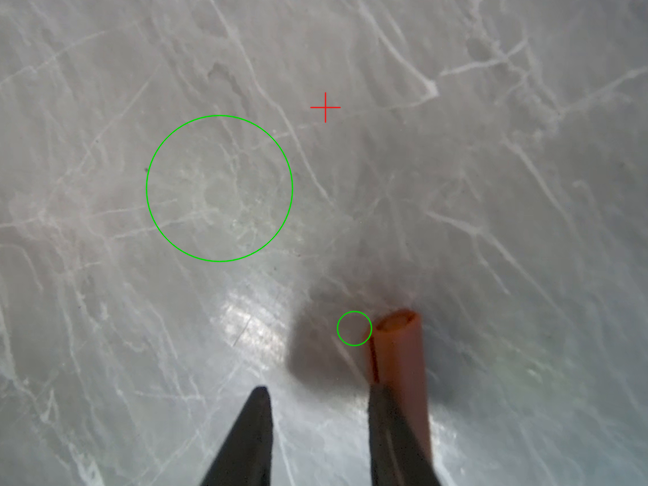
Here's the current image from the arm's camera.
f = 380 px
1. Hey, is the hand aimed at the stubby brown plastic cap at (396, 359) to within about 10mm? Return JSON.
{"value": false}
